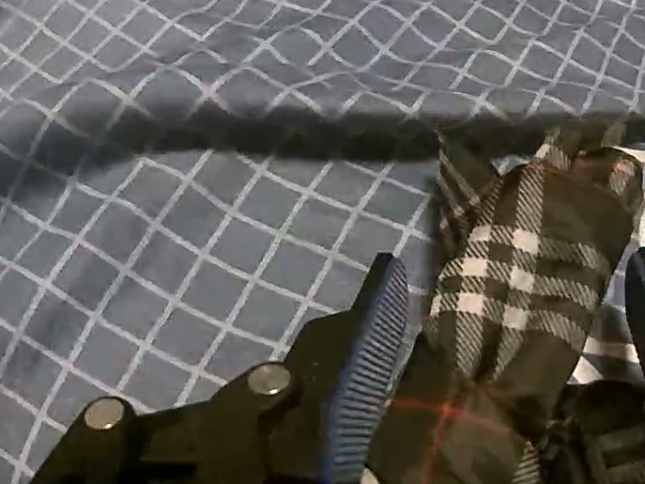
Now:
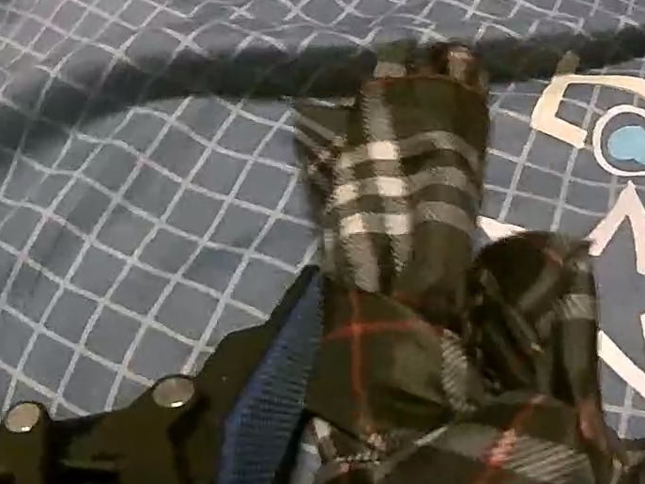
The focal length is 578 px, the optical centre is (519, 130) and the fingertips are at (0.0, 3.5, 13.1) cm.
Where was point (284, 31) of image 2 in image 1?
[320, 86]
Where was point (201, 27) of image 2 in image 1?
[225, 74]
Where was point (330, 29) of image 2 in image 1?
[367, 82]
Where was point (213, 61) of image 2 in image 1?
[239, 118]
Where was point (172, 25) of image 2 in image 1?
[189, 63]
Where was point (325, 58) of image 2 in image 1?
[368, 124]
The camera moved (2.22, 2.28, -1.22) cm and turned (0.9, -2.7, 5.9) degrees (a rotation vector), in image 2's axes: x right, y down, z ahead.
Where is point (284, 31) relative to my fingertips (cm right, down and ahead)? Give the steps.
Same point in image 1: (320, 86)
Lens distortion: too large to triangulate
Depth by eye ≈ 15.2 cm
Right of the camera ≈ -6.6 cm
Down from the camera ≈ -2.8 cm
From the fingertips = (right, down, depth) − fingertips = (-6.6, -2.8, 15.2) − (0.0, 3.5, 13.1) = (-6.6, -6.3, 2.1) cm
Would the fingertips close on that exact spot? no
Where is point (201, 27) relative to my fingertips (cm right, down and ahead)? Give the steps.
Same point in image 1: (225, 74)
Lens distortion: too large to triangulate
Depth by eye ≈ 14.0 cm
Right of the camera ≈ -8.8 cm
Down from the camera ≈ -2.8 cm
From the fingertips = (right, down, depth) − fingertips = (-8.8, -2.8, 14.0) − (0.0, 3.5, 13.1) = (-8.8, -6.3, 0.9) cm
Would the fingertips close on that exact spot? no
